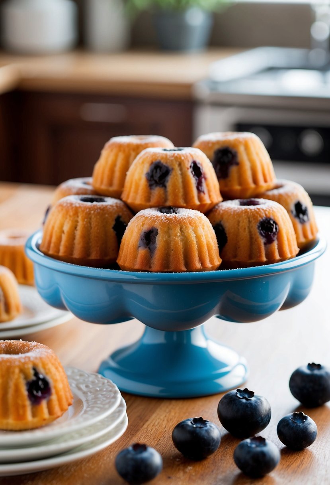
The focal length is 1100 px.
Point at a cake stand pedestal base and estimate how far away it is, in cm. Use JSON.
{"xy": [175, 365], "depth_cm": 58.2}
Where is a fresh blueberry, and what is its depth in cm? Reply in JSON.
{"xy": [244, 413], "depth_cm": 51.5}
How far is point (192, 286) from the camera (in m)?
0.533
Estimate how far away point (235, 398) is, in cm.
52.0
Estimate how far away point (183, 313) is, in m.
0.539
